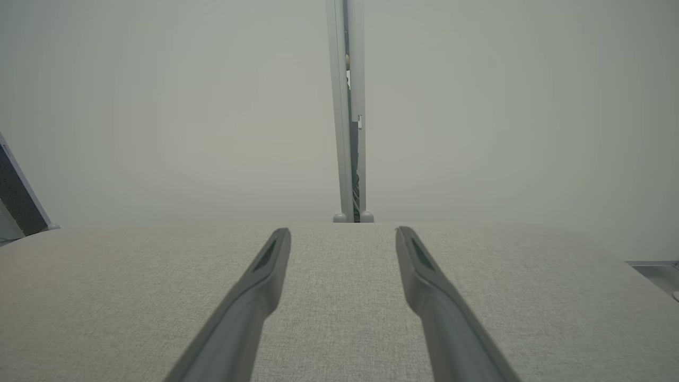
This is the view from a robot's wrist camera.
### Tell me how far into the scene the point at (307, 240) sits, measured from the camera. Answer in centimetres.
39.0

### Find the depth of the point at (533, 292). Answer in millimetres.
273

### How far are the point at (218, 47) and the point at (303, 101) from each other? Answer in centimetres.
22.2

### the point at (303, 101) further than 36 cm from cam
Yes.

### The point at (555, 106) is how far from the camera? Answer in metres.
0.575

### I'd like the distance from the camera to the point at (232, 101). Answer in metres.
0.633

